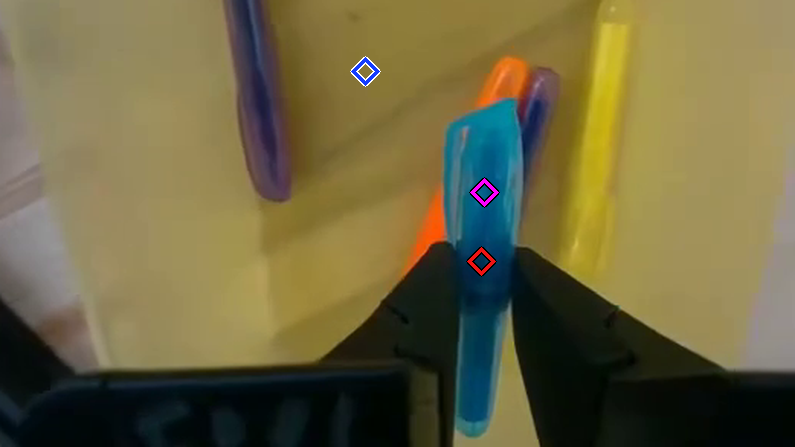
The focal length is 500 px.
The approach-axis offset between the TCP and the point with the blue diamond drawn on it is 4.9 cm.
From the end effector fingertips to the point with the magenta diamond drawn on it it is 2.1 cm.
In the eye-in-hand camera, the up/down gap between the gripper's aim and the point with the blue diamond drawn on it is 3.7 cm up.
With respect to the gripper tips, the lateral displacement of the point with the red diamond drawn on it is 0.3 cm to the left.
